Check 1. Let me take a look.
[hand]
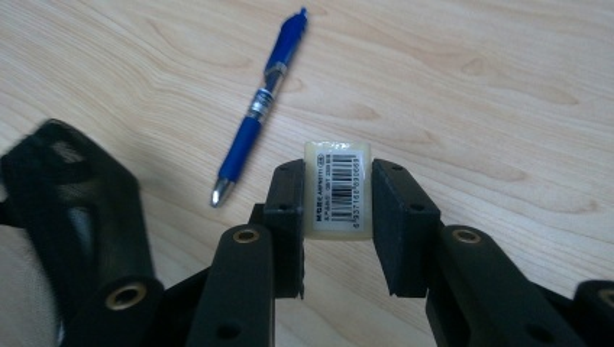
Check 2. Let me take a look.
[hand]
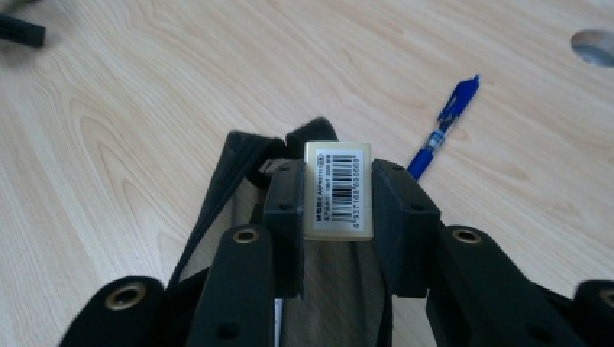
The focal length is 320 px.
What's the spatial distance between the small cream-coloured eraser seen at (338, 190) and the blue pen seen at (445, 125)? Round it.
17 centimetres
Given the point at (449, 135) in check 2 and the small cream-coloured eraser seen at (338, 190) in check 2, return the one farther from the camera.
the point at (449, 135) in check 2
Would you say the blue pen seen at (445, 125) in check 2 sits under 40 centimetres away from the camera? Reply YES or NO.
YES
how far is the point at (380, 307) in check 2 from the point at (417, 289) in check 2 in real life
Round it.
12 centimetres
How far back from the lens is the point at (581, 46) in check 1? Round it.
19 centimetres
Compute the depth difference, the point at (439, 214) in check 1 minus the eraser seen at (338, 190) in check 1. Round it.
-3 centimetres
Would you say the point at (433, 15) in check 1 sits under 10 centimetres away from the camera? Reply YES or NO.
NO
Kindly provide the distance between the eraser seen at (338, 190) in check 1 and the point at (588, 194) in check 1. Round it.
14 centimetres
